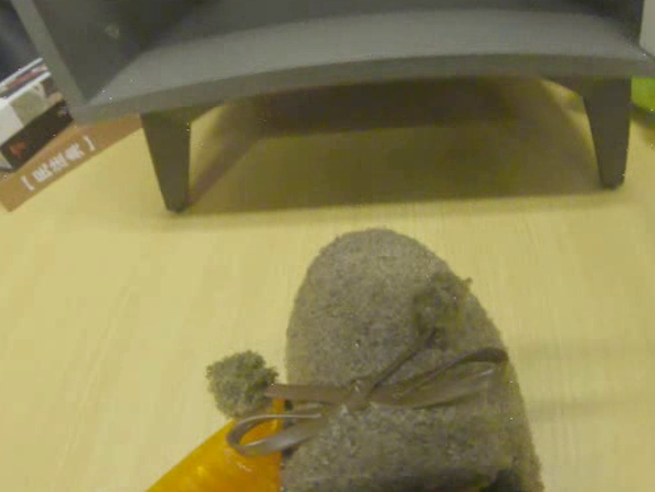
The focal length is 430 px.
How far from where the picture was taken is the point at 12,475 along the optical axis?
0.18 m

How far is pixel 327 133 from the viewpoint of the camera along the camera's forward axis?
38.1 cm

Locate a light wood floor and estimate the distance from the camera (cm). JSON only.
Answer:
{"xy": [37, 342], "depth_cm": 26.4}

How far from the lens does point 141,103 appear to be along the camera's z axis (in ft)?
0.72

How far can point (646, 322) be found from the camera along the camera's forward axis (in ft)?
0.64

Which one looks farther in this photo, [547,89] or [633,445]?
[547,89]

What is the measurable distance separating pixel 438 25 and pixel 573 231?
0.556ft

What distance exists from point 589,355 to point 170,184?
0.31 m

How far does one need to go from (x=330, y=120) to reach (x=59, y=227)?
0.941 feet

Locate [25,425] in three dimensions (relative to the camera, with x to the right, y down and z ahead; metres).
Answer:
(-0.198, 0.139, 0.212)

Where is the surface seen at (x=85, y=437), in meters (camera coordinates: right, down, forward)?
(-0.142, 0.132, 0.204)

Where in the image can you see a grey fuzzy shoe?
(399, 368)

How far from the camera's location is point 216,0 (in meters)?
0.34

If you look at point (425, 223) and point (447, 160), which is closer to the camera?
point (425, 223)

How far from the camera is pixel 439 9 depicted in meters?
0.23

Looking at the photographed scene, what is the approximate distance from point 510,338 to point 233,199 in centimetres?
23.5

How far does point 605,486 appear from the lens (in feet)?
0.46

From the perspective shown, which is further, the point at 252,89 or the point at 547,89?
the point at 547,89

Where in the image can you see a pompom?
(240, 381)

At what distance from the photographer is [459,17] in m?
0.22
